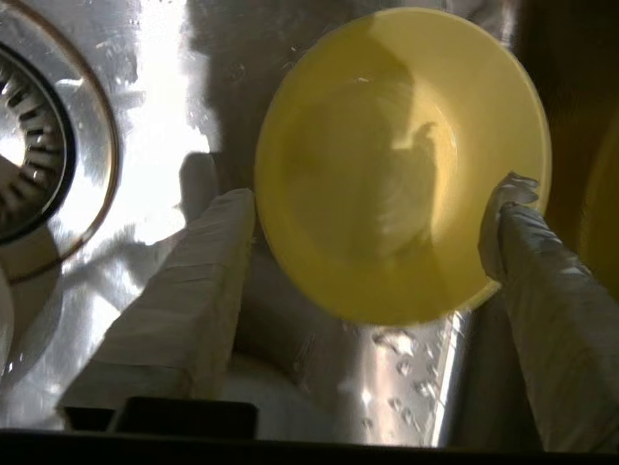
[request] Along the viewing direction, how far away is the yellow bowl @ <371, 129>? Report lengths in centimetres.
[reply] 18.7 centimetres
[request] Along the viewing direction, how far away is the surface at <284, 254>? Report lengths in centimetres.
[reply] 17.4 centimetres
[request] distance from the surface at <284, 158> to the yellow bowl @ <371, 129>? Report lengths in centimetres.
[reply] 4.2 centimetres
